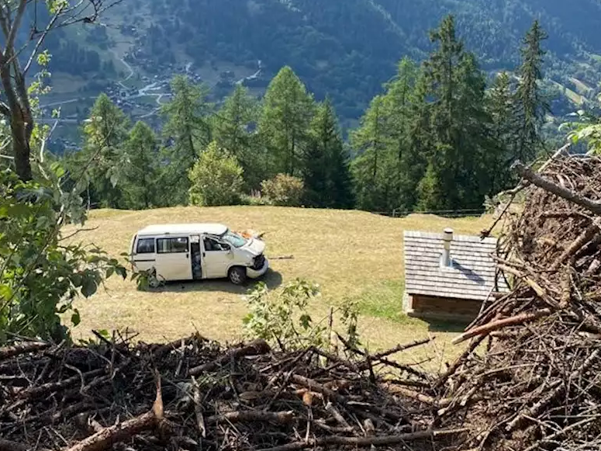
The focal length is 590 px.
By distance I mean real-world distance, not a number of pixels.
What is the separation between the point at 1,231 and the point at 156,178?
4430 centimetres

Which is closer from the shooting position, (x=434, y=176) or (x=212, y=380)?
(x=212, y=380)

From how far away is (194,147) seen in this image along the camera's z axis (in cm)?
4808

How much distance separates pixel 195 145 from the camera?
48.1 m

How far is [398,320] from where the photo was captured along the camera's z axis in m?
16.6

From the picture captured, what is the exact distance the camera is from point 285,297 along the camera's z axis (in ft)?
19.7

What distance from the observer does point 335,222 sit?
2687 centimetres

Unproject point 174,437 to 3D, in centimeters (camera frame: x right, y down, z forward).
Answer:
(-71, 117, 333)

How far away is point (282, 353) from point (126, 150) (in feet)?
10.2

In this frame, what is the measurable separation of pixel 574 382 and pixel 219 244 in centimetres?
1535

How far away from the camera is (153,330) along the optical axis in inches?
573

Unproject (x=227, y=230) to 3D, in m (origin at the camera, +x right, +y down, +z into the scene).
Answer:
(-2.36, 0.14, 18.87)

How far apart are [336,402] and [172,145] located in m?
50.0

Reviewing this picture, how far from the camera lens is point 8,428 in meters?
3.32

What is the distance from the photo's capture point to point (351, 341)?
5.11 meters

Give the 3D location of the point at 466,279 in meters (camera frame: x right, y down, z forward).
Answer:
(4.34, 1.41, 16.56)

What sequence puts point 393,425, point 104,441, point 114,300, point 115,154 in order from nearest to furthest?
point 104,441 < point 393,425 < point 115,154 < point 114,300

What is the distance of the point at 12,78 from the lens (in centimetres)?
739

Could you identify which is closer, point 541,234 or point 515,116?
point 541,234

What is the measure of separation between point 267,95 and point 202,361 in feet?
154

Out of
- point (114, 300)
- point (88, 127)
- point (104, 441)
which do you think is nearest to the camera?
point (104, 441)

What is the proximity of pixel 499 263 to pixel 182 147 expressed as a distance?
45.7 m

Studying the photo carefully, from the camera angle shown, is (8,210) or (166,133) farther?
(166,133)
